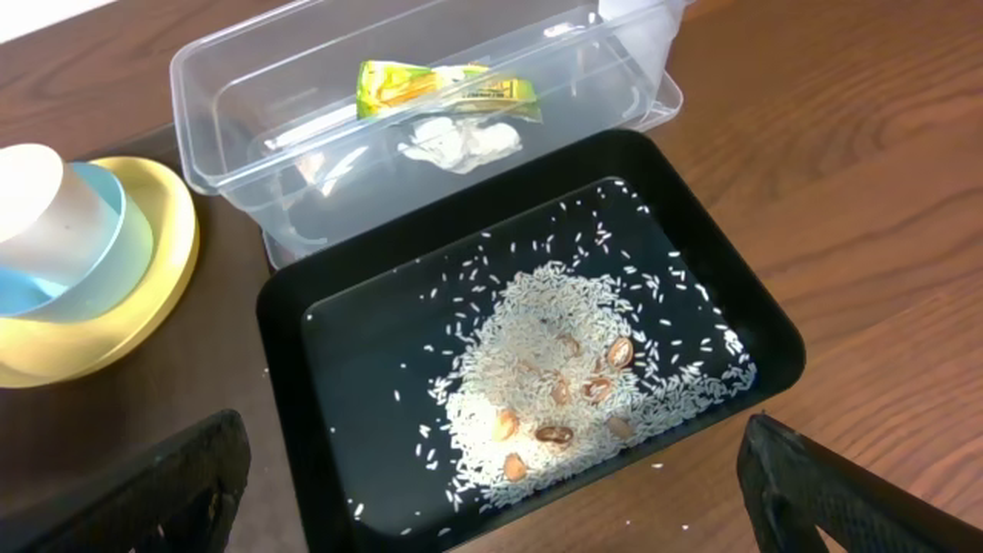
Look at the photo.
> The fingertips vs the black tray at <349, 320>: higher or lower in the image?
lower
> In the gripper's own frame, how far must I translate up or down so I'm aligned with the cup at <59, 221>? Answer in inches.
0.9 in down
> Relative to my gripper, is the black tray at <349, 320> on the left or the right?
left
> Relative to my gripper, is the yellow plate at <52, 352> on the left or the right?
left
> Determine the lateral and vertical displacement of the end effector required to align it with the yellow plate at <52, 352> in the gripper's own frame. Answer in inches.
11.8 in left, 4.7 in down
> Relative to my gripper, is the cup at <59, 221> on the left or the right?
left
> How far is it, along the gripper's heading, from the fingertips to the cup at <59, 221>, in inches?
8.1 in
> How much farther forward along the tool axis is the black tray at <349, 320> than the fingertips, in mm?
213 mm
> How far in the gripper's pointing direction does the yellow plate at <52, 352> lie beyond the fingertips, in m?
0.211 m
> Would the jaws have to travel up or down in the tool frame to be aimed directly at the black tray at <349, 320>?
down
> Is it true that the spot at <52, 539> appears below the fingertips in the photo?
yes
